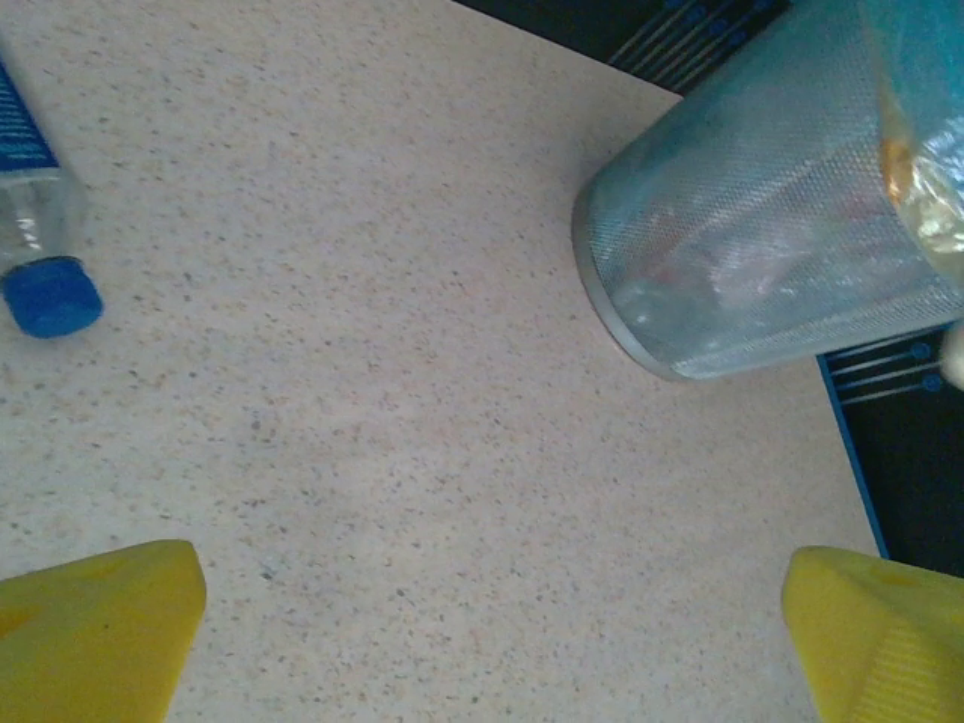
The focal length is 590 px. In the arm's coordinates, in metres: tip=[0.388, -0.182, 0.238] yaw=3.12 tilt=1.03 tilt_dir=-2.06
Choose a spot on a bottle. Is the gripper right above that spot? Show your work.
Bottle: at (51, 297)
Where the gripper would land: (193, 592)
Offset right in the picture ≈ -0.079 m
Offset up in the picture ≈ 0.105 m
Picture right, in the arm's axes = (cos(yaw), sin(yaw)) = (cos(3.12), sin(3.12)) = (-1.000, 0.022)
Picture up, in the arm's axes = (-sin(yaw), cos(yaw)) = (-0.022, -1.000)
Move = offset right · picture right + offset up · picture up = -0.079 · (-1.000, 0.022) + 0.105 · (-0.022, -1.000) = (0.077, -0.107) m
Goal = tip + move = (0.388, -0.182) + (0.077, -0.107) = (0.465, -0.289) m
Distance to move = √(0.077² + (-0.107)²) = 0.132 m
Lined up (within 0.02 m)? 0.132 ≥ 0.02, so no
